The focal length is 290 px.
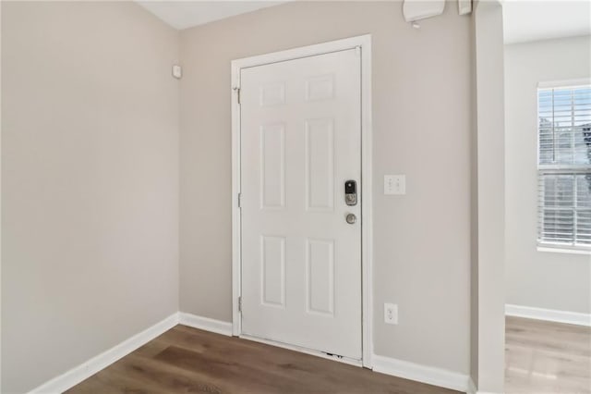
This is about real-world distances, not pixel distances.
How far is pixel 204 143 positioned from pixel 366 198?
1399 millimetres

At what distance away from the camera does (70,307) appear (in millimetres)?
1710

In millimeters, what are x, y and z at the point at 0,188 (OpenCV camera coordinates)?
(-1441, -43, 1399)

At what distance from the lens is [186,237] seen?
247 centimetres

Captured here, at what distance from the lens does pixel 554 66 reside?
8.48 feet

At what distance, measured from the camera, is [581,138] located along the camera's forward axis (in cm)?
258

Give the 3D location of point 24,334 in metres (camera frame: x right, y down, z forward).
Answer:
(-1.42, 0.72, 1.50)

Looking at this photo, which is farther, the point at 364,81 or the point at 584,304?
the point at 584,304

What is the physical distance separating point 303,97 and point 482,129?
1113mm

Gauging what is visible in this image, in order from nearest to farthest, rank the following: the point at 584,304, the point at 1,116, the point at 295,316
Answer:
the point at 1,116
the point at 295,316
the point at 584,304

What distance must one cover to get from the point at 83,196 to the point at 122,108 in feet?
2.20

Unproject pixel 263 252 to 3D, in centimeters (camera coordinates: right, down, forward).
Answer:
(-24, 42, 218)

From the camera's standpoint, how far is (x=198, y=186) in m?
2.42

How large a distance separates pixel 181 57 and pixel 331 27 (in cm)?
133

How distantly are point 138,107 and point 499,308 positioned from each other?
104 inches

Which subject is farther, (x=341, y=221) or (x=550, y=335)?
(x=550, y=335)

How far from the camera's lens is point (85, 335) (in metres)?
1.79

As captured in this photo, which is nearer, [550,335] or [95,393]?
[95,393]

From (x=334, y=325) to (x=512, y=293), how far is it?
1.94m

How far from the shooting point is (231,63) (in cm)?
226

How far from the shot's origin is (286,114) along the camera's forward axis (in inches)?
81.4

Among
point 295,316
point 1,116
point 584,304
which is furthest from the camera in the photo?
point 584,304

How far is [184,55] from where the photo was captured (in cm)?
245
